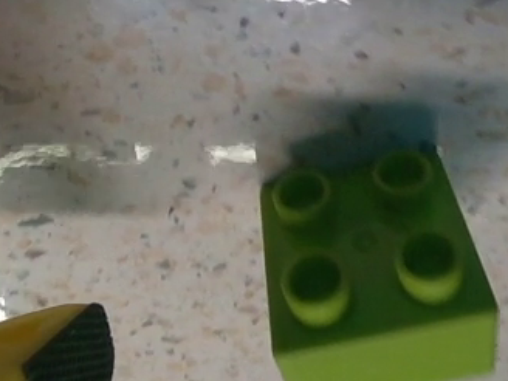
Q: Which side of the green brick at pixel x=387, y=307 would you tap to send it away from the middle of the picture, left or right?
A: Left
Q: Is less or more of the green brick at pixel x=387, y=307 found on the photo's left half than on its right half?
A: Less
